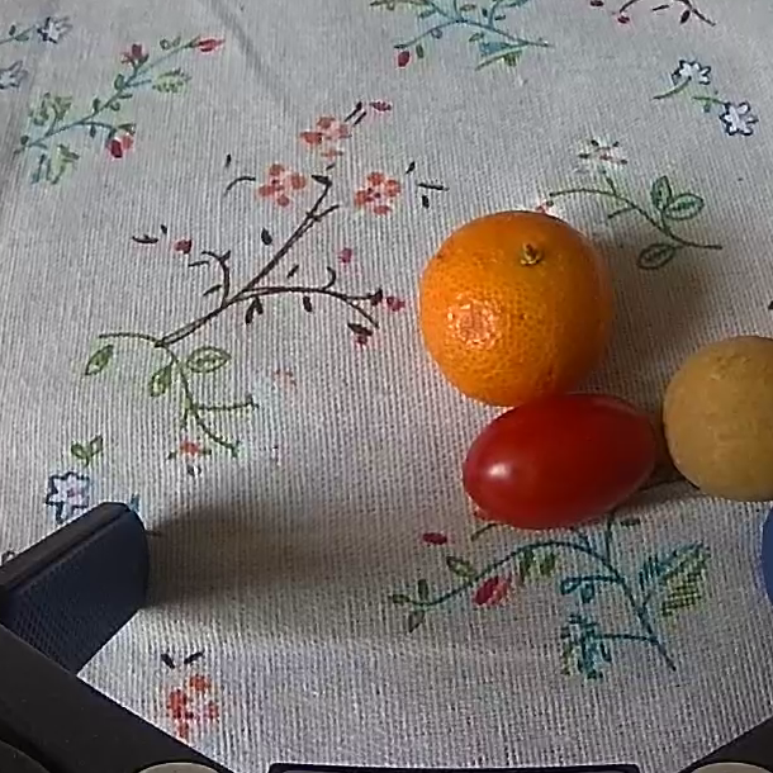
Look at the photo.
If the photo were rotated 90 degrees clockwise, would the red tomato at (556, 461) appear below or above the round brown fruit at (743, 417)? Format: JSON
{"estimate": "above"}
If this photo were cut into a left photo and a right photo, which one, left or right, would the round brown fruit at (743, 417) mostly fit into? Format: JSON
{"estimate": "right"}
